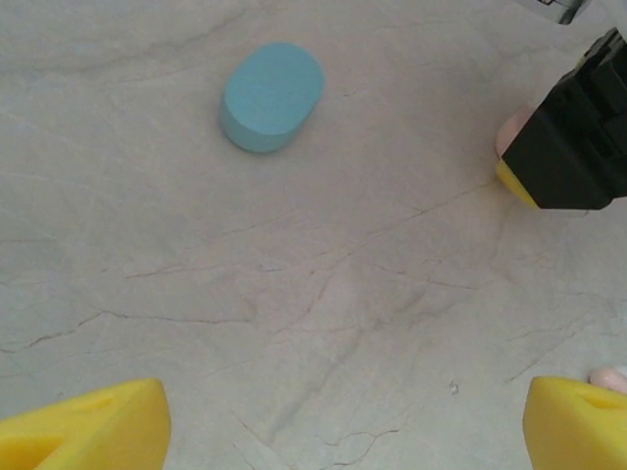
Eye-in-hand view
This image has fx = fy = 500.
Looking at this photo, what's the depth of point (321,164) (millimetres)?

About 263 mm

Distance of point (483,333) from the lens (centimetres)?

About 25.8 cm

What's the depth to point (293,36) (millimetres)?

About 287 mm

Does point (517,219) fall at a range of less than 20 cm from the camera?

No

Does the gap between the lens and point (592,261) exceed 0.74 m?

No

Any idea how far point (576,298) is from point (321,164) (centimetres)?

About 17.2 cm

